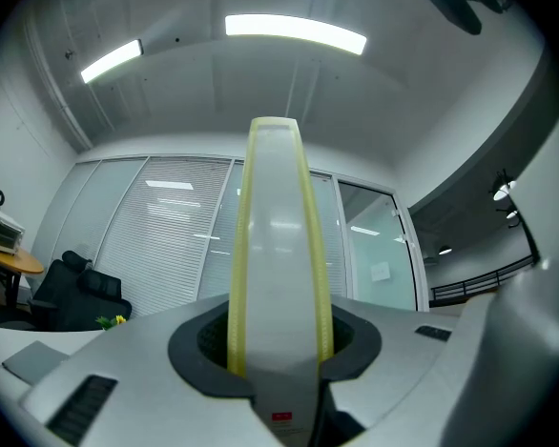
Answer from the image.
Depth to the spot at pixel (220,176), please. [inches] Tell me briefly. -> The camera is separated from the spot at pixel (220,176) by 50.0 in.
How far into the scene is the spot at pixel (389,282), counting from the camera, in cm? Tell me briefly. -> Looking through the camera, the spot at pixel (389,282) is about 140.2 cm away.
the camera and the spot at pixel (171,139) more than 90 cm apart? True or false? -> True
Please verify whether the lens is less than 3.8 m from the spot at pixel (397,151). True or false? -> True
